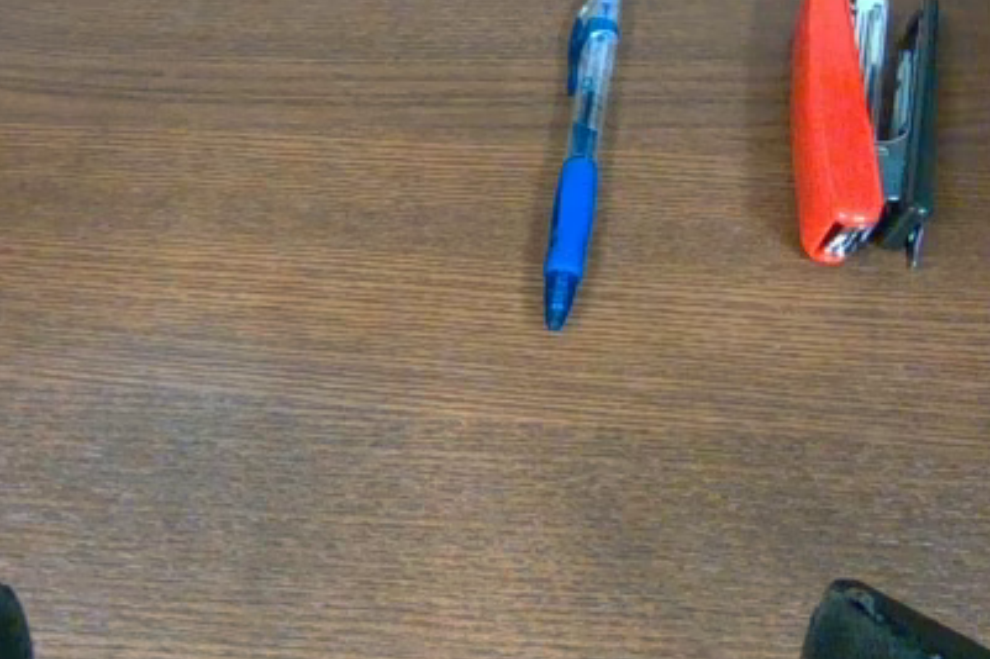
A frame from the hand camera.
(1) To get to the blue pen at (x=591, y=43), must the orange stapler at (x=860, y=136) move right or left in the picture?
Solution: left
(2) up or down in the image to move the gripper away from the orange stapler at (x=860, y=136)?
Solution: down
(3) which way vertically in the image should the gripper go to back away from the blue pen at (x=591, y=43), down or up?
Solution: down
